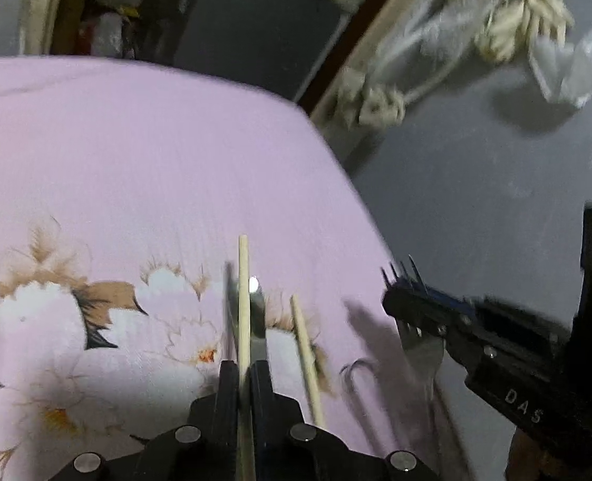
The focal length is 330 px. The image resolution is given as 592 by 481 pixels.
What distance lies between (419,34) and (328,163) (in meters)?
0.459

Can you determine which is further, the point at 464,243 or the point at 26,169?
the point at 464,243

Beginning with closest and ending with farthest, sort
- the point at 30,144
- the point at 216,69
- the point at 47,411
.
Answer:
1. the point at 47,411
2. the point at 30,144
3. the point at 216,69

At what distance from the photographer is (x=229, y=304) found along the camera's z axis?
16.1cm

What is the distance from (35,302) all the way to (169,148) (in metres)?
0.144

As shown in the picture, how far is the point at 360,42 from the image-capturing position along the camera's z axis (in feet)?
2.269

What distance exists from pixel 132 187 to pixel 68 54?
1402 millimetres

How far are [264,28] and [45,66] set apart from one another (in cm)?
85.9

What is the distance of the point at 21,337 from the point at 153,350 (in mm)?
59

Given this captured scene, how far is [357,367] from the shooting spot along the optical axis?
0.180 metres

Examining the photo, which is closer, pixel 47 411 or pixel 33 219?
pixel 47 411

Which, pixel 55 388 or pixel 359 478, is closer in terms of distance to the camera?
pixel 359 478

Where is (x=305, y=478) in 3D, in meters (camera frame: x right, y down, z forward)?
(0.004, 0.054, 0.060)

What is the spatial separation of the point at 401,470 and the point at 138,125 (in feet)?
0.815

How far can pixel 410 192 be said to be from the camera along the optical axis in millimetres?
760

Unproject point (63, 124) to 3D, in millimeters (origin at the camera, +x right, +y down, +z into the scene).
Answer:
(-153, -87, 171)

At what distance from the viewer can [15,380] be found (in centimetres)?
8.1

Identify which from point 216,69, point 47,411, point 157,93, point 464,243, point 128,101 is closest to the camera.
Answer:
point 47,411

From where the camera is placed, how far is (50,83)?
18.9cm

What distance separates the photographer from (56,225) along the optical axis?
12.9 centimetres

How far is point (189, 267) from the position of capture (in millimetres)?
161

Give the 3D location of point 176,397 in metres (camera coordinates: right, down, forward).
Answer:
(-0.048, 0.064, 0.116)

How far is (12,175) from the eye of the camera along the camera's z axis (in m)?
0.127
